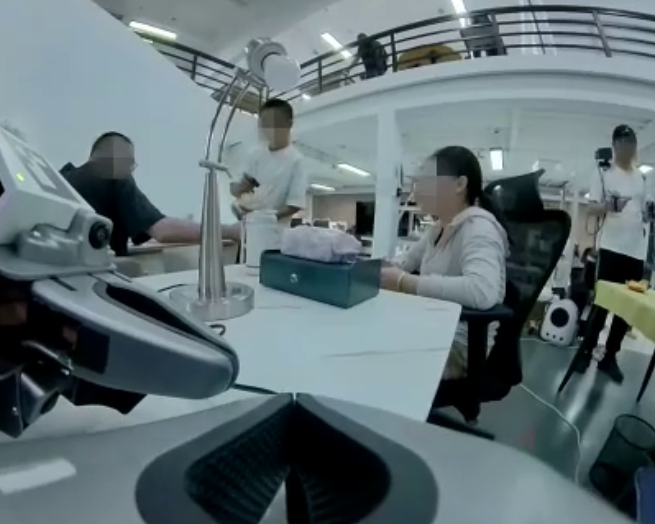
Tell me how far it is between the green box at pixel 322,276 and the curved stem at pixel 210,224. [centimetres] Digits only.
Answer:
22.0
Tell me how far it is between pixel 394,107 and pixel 306,307. [centimetres] Digits only.
Answer:
317.4
Tell me how far it is between pixel 99,319 and pixel 230,66. [centimetres] Digits only.
Answer:
512.1
Tell me how far it is between pixel 391,179 and pixel 386,316. [centimetres] Digits only.
Answer:
280.9
